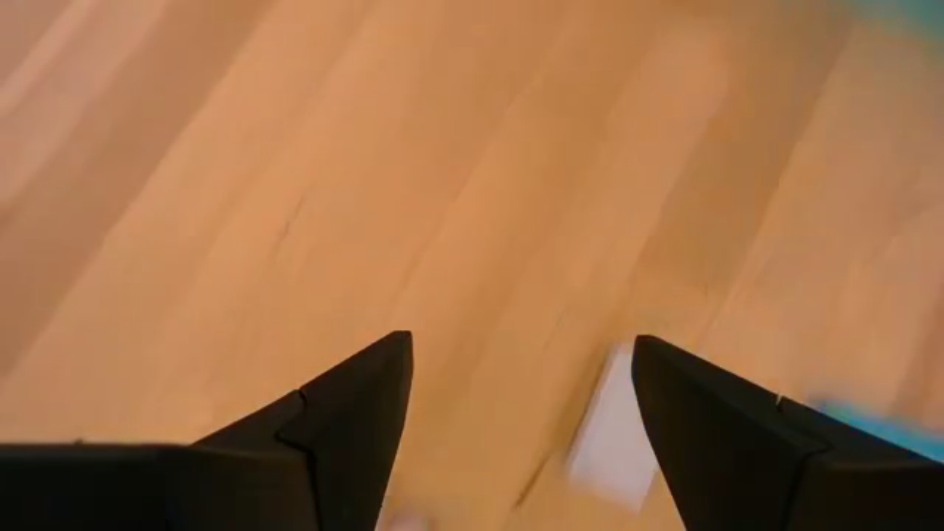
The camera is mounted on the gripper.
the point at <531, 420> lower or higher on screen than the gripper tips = lower
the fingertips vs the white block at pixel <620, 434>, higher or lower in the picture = higher
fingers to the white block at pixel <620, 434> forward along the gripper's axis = 3.0 inches
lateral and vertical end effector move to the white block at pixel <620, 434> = right: 2.1 inches and down: 3.4 inches
